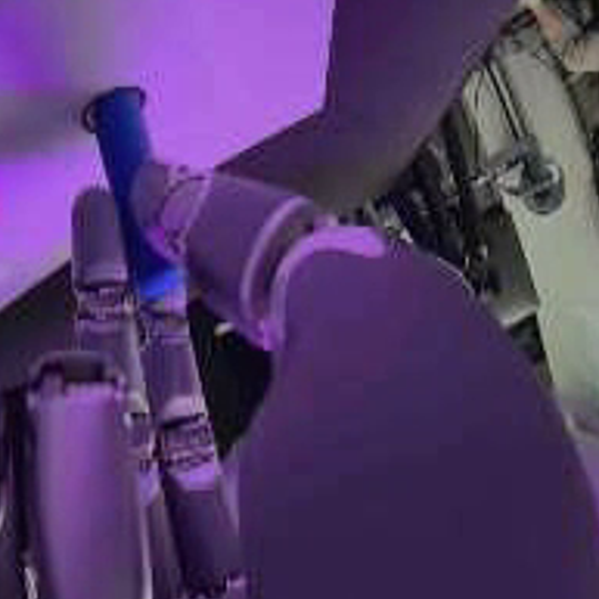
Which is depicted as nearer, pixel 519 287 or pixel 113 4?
pixel 113 4

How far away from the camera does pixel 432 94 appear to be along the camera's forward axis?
1.012 ft

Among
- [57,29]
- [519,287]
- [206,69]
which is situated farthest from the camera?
[519,287]

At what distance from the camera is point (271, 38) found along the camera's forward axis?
0.147m

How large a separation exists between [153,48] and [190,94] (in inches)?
1.40

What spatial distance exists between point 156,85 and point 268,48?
0.152 feet

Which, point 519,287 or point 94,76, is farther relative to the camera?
point 519,287

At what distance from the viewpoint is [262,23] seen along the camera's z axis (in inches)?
5.33

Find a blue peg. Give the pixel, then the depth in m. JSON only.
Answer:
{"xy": [122, 144], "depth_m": 0.113}

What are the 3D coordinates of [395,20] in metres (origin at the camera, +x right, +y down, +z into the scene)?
(0.046, -0.105, 0.181)

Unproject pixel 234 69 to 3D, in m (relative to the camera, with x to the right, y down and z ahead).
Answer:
(-0.024, -0.071, 0.153)

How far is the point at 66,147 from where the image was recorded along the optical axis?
0.127 m

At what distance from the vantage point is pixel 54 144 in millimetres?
120

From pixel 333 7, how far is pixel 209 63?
5.1 cm

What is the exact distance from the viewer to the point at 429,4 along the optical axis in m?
0.180

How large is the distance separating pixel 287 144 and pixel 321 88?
54mm

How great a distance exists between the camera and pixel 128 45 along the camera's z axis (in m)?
0.106

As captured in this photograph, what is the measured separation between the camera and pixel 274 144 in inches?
9.69
